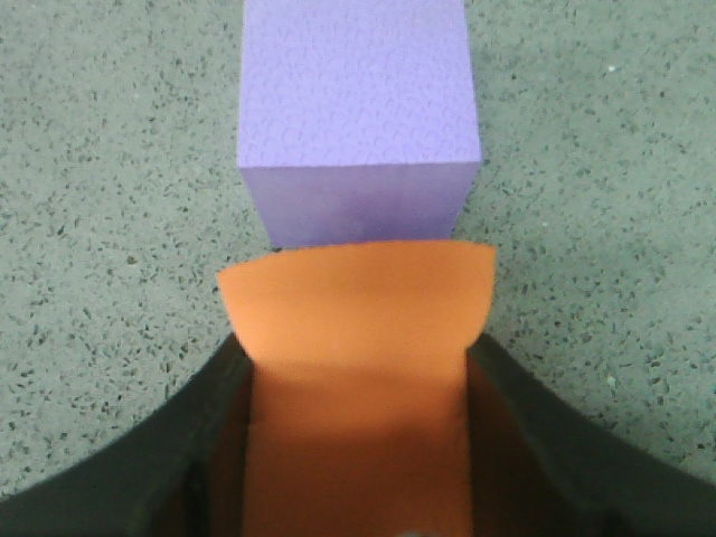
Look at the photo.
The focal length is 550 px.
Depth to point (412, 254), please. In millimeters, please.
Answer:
Approximately 106 millimeters.
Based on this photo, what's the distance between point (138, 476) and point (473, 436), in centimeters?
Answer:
Approximately 6.0 centimeters.
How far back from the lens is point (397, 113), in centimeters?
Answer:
Approximately 13.9 centimeters.
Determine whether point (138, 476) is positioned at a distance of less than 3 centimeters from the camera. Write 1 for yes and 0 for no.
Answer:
0
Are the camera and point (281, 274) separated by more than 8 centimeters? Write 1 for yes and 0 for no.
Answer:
1
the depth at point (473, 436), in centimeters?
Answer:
Approximately 10.2 centimeters.
